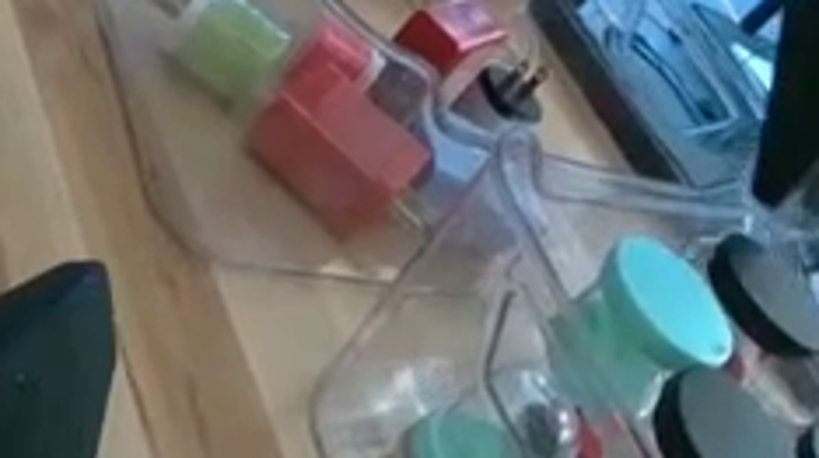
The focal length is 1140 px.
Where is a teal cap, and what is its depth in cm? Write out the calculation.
Position in the image: (663, 298)
Edge pixels: (620, 240), (708, 366)
Size in pixels = √((708 − 620)² + (366 − 240)²) = 154 px
True size ≈ 4.2 cm
Distance from the camera = focal length × true size ÷ size in pixels = 1140 × 4.2 ÷ 154 = 31.1 cm
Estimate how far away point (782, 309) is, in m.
0.36
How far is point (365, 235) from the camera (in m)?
0.43
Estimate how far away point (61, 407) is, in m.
0.09
